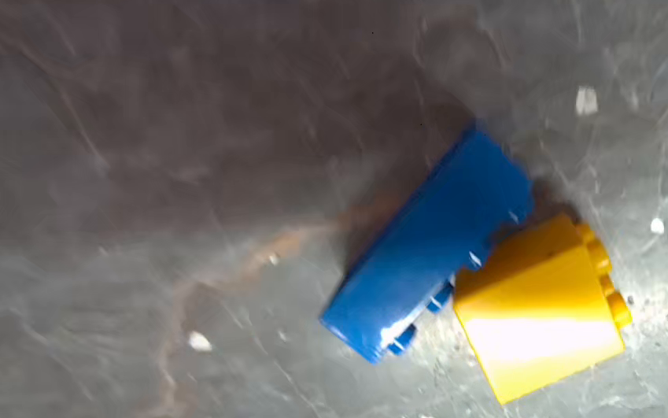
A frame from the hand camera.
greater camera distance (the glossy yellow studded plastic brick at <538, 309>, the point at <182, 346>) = point at <182, 346>
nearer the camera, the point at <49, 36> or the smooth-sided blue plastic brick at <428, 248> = smooth-sided blue plastic brick at <428, 248>
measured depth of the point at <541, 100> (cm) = 14.8
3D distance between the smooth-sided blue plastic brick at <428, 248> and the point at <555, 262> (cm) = 3.3
